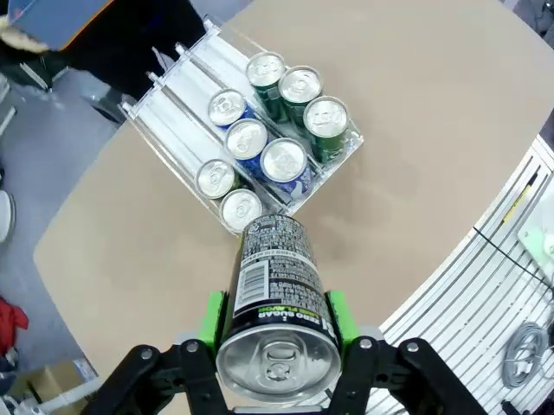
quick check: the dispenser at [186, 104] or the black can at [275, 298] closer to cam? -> The black can is nearer the lens.
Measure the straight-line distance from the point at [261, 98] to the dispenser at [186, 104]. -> Roughly 20.0 cm in a straight line.
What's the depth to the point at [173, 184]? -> Around 52.6 cm.
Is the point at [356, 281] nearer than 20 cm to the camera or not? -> No.
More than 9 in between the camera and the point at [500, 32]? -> Yes.
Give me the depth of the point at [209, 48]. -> Roughly 54.1 cm.
